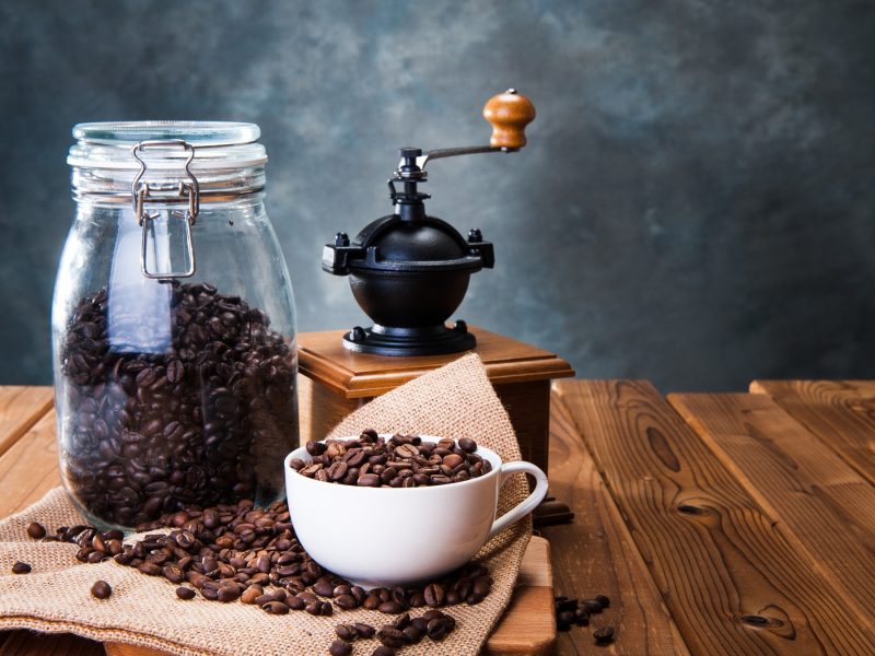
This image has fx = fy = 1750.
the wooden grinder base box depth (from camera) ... 101.4 centimeters
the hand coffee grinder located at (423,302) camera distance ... 104.1 centimeters
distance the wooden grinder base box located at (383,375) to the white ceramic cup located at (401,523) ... 18.0 centimeters
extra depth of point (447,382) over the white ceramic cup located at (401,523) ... 14.8 centimeters
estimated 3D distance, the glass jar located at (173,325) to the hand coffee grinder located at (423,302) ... 16.2 centimeters
